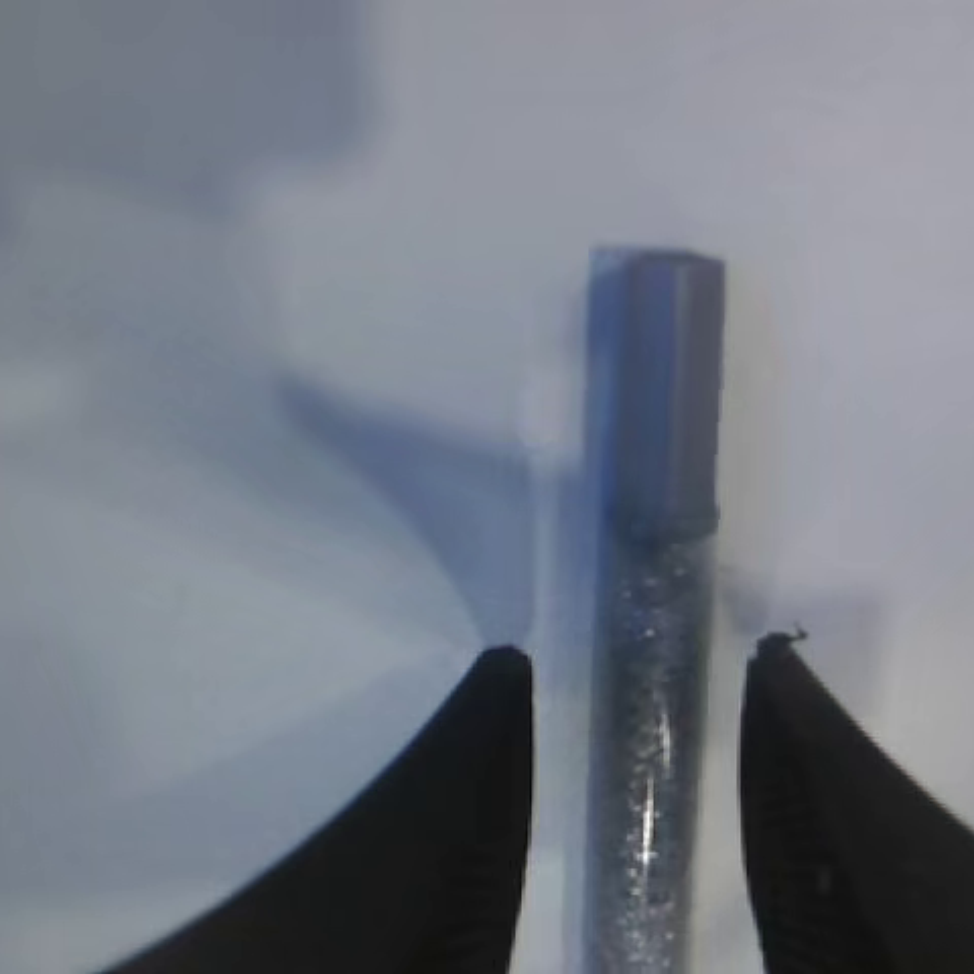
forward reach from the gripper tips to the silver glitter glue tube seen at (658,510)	0.6 cm
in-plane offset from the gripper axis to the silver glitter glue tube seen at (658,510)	right by 0.2 cm, up by 2.5 cm
